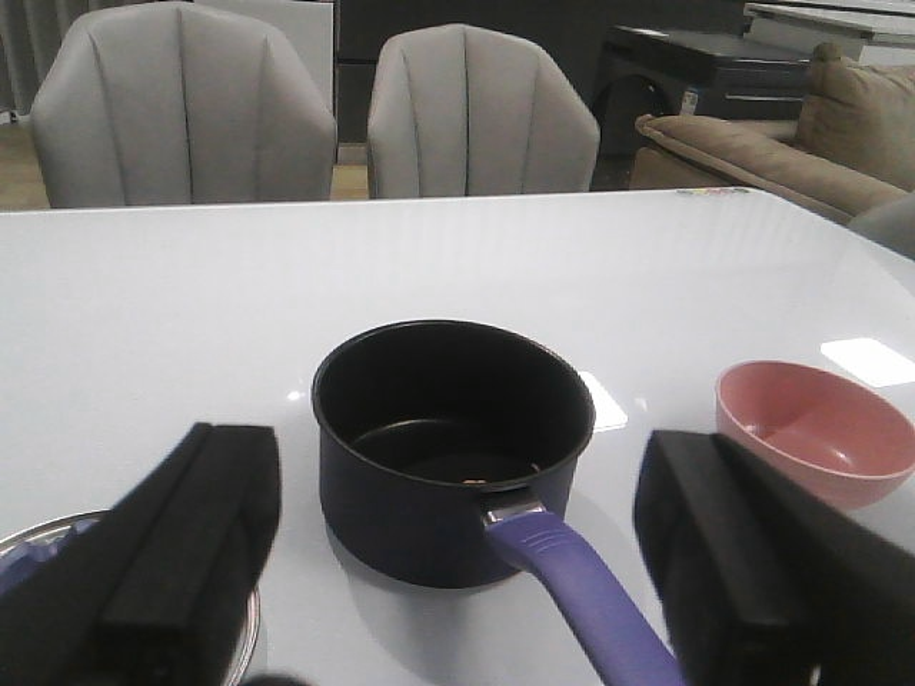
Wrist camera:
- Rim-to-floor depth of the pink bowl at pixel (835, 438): 4.8 cm
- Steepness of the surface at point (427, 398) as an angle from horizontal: 90°
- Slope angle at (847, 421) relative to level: 71°
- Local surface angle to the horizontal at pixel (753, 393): 61°
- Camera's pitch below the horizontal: 31°
